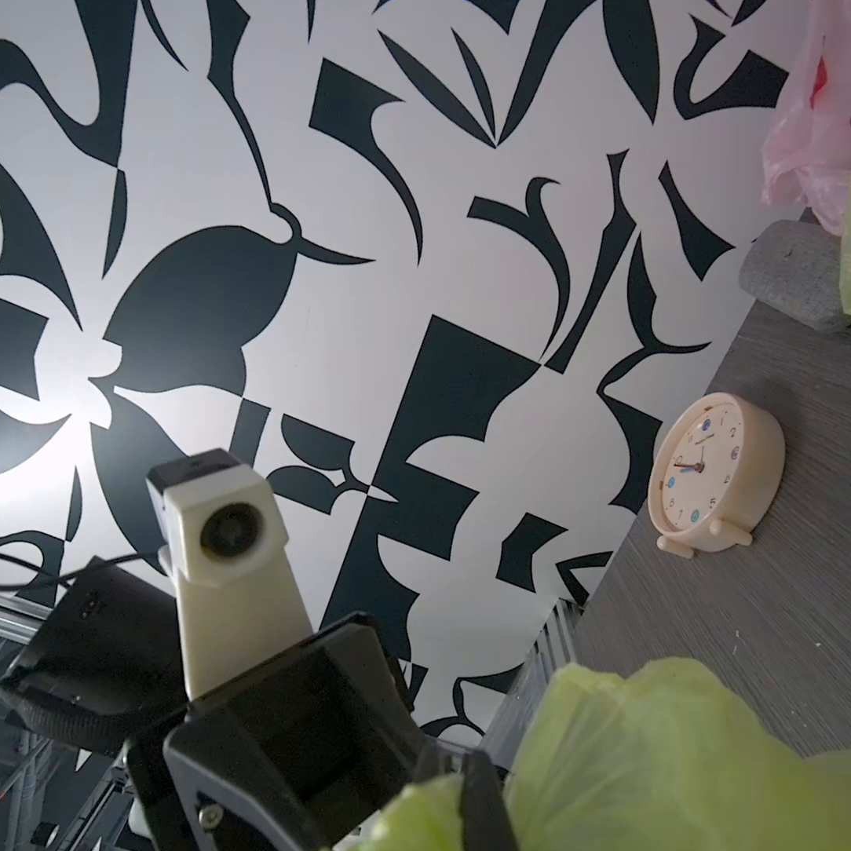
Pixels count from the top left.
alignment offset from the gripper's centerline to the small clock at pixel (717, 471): 19.1 cm to the right, 9.8 cm down.
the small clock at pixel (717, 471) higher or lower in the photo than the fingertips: Higher.
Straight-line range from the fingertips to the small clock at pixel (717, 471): 38.1 cm.
